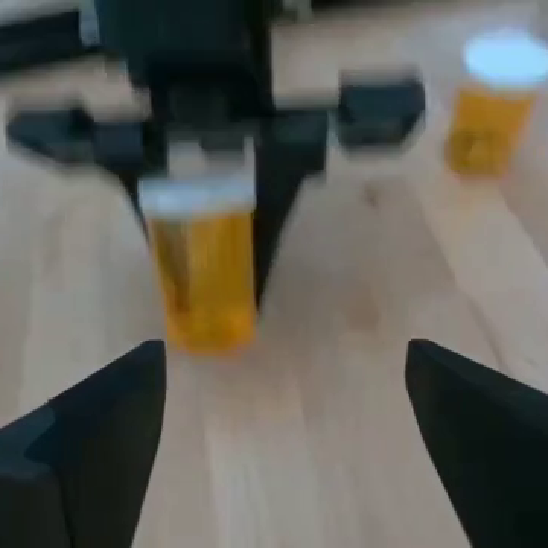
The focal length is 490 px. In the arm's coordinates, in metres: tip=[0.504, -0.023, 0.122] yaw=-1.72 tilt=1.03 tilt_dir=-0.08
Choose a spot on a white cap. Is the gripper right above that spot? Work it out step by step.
White cap: pixel (509, 60)
Spot straight below the gripper: (307, 506)
Offset right in the picture: about 0.123 m
Offset up in the picture: about 0.193 m
Picture right, in the arm's axes = (cos(yaw), sin(yaw)) = (cos(-1.72), sin(-1.72)) = (-0.149, -0.989)
Picture up, in the arm's axes = (-sin(yaw), cos(yaw)) = (0.989, -0.149)
Move = offset right * picture right + offset up * picture up = 0.123 * (-0.149, -0.989) + 0.193 * (0.989, -0.149) = (0.173, -0.150) m
New position = tip + move = (0.504, -0.023) + (0.173, -0.150) = (0.677, -0.173) m
Length of the move = sqrt(0.173^2 + (-0.150)^2) = 0.229 m
Lined up (within 0.02 m)? 0.229 >= 0.02, so no
